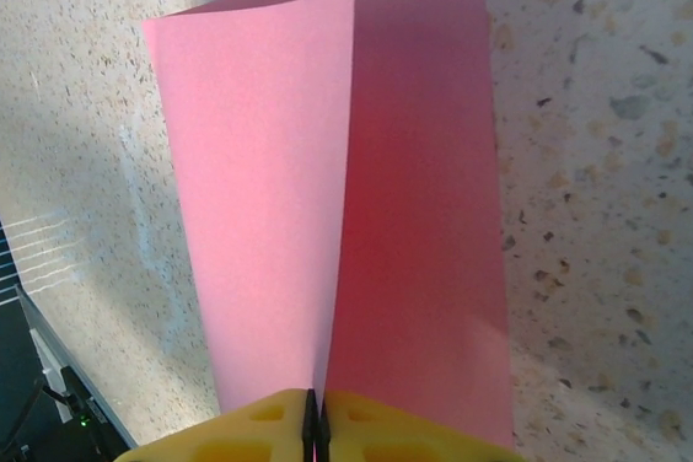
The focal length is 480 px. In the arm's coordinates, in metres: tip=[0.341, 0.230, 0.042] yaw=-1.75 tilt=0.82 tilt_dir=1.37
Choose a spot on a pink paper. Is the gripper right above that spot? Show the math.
Pink paper: at (254, 80)
Spot straight below the gripper: (401, 349)
Gap right in the picture ≈ -0.040 m
Gap up in the picture ≈ 0.057 m
Picture right, in the arm's axes = (cos(yaw), sin(yaw)) = (cos(-1.75), sin(-1.75)) = (-0.178, -0.984)
Picture up, in the arm's axes = (-sin(yaw), cos(yaw)) = (0.984, -0.178)
Move = gap right * picture right + gap up * picture up = -0.040 * (-0.178, -0.984) + 0.057 * (0.984, -0.178) = (0.063, 0.029) m
Goal = tip + move = (0.341, 0.230) + (0.063, 0.029) = (0.404, 0.259) m
Length of the move = sqrt(0.063^2 + 0.029^2) = 0.069 m
Lined up (within 0.02 m)? 0.069 >= 0.02, so no
